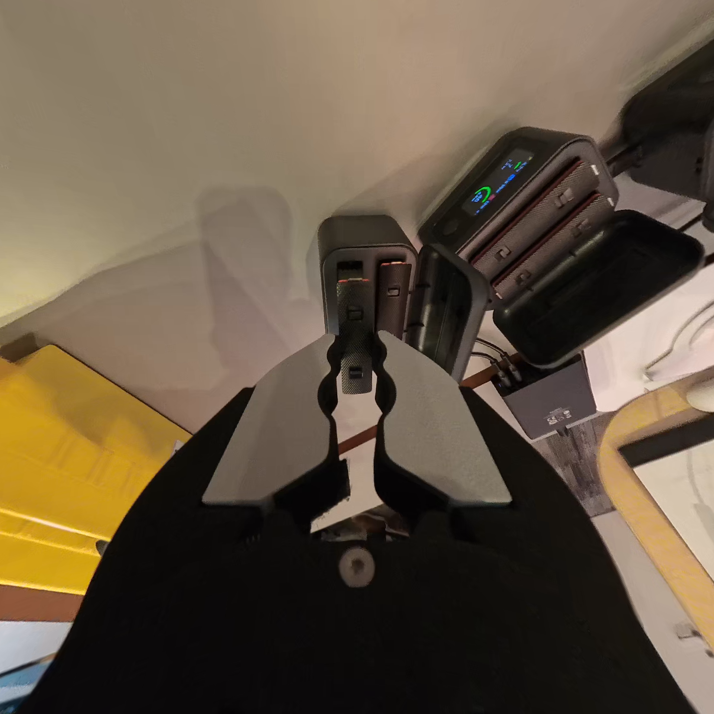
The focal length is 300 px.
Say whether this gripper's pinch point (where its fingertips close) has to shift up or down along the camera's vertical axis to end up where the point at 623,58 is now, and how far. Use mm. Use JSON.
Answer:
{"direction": "up", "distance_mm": 132}

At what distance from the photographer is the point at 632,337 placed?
26.6cm

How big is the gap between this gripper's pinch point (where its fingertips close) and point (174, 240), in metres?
0.122

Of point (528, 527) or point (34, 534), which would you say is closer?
point (528, 527)

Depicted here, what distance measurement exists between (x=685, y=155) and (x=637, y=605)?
3849 mm

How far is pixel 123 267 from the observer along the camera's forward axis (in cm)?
17.6

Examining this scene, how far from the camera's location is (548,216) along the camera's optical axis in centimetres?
13.1

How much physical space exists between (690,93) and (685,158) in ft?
0.081

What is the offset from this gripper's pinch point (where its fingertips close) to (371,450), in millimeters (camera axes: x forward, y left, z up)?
(202, -16, -116)

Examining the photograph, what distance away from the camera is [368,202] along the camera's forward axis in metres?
0.169

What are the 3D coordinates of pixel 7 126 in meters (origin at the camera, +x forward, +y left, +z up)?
(0.131, 0.153, 0.100)

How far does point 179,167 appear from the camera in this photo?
0.487ft

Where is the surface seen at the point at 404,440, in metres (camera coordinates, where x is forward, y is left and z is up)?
(0.077, -0.012, -0.021)

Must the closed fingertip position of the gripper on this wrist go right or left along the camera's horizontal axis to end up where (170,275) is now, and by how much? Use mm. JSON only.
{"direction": "left", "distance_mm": 114}

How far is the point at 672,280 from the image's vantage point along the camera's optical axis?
121mm

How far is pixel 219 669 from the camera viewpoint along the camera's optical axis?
0.039 m

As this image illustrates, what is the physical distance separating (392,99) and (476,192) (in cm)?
5.9

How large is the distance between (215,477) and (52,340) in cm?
22.2

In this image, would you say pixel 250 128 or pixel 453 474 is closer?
pixel 453 474

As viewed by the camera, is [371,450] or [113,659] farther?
[371,450]

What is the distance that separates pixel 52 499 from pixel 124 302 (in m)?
0.117

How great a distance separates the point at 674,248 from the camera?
0.410ft

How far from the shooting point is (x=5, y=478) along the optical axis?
0.490 ft

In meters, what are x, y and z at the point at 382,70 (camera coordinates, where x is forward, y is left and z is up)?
(0.134, -0.012, 0.128)

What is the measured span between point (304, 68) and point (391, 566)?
182 millimetres

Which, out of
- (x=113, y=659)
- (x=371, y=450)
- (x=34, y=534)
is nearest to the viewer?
(x=113, y=659)

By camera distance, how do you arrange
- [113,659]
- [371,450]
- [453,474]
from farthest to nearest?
[371,450] > [453,474] > [113,659]
